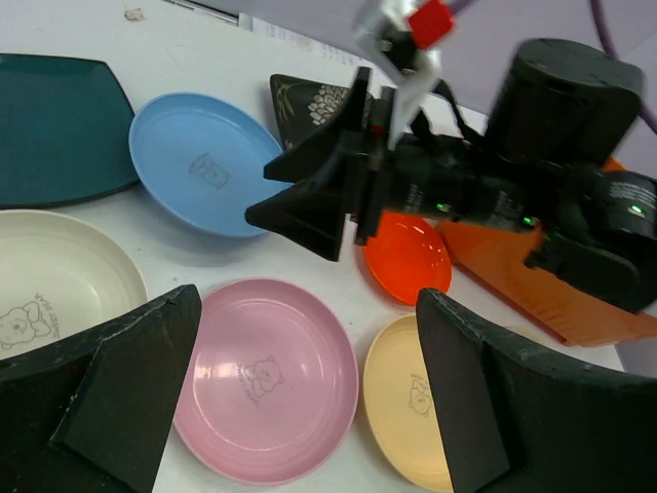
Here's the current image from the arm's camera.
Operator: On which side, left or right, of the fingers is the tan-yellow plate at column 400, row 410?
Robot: right
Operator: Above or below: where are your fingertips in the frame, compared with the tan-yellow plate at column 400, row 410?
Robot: above
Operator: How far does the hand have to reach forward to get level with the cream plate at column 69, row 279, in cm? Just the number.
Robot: 13.2
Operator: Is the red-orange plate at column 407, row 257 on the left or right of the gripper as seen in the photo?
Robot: right
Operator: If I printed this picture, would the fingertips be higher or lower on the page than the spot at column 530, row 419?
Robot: higher
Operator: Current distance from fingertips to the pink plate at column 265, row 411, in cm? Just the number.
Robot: 29.8
